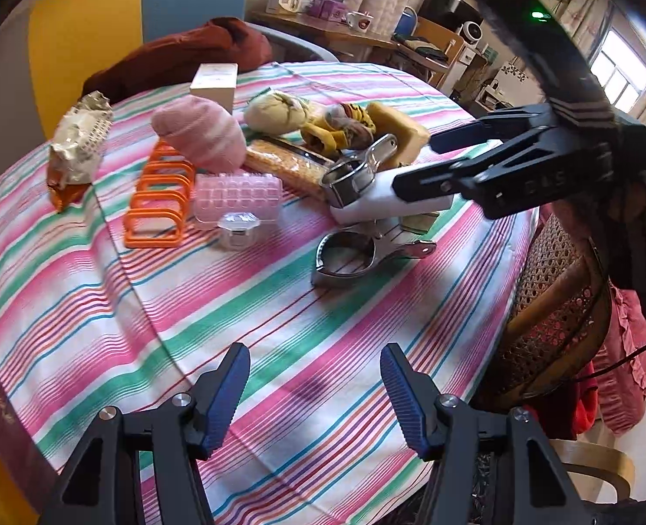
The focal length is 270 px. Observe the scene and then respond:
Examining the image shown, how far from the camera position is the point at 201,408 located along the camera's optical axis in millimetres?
66

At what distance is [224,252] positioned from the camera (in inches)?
7.03

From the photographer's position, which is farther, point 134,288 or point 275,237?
point 275,237

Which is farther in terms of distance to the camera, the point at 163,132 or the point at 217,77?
the point at 217,77

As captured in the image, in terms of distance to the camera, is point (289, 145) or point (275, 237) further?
point (289, 145)

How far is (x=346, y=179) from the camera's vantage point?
0.19 m

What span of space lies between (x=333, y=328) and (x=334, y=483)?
104 mm

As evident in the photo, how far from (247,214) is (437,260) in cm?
17.2

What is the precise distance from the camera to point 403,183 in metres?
0.19

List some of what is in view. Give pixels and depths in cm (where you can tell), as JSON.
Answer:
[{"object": "wicker chair", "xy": [551, 312]}, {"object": "metal clip", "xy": [364, 255], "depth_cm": 21.0}, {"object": "pink ridged case", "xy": [238, 196], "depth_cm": 17.6}, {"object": "pink sock roll", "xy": [199, 133], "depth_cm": 16.6}, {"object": "white block", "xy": [377, 205], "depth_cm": 19.8}, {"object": "orange rack", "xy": [160, 199], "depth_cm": 17.2}]

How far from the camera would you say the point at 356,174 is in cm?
19.4

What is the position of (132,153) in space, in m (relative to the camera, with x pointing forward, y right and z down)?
(0.204, -0.194, -0.115)

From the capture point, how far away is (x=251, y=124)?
0.760ft

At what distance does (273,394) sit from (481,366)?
0.18 m

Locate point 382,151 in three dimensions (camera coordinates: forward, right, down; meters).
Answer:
(0.227, 0.055, -0.103)

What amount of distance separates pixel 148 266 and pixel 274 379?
0.11m

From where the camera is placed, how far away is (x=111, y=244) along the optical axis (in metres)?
0.15

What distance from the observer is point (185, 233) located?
0.578ft
